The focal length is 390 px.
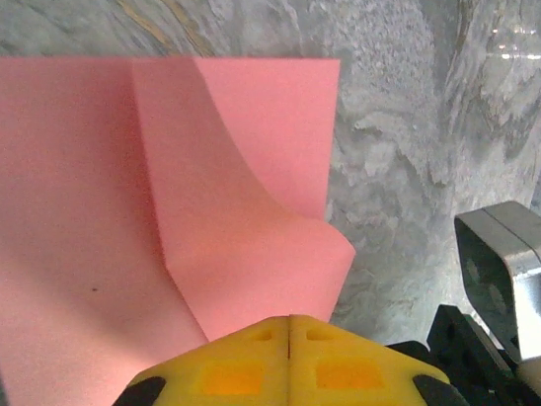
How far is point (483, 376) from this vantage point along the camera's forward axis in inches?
5.80

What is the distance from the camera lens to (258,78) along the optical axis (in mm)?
99

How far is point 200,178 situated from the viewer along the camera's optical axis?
3.73 inches

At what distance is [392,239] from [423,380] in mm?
139

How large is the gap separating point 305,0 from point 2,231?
8.9cm

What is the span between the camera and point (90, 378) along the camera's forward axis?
3.53 inches

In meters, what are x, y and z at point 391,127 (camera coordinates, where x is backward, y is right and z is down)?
(-0.160, 0.051, -0.031)

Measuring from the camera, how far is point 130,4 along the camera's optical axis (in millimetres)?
71

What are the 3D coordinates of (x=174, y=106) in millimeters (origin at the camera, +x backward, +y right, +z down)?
(-84, -21, -21)

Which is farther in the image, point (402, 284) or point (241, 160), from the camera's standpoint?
point (402, 284)

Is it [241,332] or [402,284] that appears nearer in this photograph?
[241,332]

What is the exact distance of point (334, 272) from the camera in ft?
0.519

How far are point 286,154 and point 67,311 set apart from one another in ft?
0.226

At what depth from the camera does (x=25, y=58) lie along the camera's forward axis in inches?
2.46

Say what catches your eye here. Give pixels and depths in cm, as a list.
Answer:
- sheet (110, 210): 8.1 cm

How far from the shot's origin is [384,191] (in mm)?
172

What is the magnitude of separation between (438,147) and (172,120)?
0.540ft

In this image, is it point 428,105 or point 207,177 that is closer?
point 207,177
